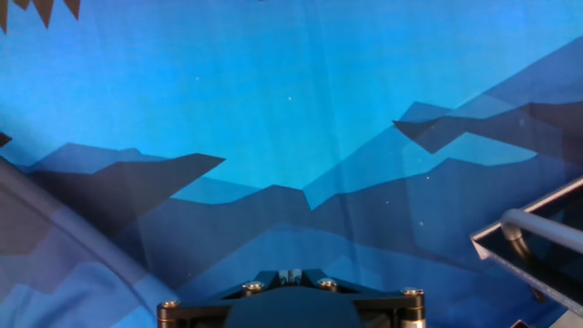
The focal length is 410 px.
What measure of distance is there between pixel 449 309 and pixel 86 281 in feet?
1.233

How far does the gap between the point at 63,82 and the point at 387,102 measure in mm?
319

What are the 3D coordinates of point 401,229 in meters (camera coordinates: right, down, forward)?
(0.111, 0.062, 0.430)

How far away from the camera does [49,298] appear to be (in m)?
0.419

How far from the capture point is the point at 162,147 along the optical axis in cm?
41.2

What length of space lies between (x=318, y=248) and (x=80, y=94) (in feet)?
0.924

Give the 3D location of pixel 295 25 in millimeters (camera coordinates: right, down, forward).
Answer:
(1, -141, 403)

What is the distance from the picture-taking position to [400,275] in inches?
17.10

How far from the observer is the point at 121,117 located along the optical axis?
407 mm

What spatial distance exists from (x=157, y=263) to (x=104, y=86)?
0.185m

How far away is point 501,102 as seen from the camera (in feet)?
1.373

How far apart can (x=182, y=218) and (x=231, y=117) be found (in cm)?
11.4

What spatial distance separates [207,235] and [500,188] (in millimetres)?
307

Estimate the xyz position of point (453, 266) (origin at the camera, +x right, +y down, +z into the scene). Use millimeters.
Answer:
(167, 102, 435)

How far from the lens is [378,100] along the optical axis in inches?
16.31

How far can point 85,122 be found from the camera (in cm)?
40.7

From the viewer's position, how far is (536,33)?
1.353ft

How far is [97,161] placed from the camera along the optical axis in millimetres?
411
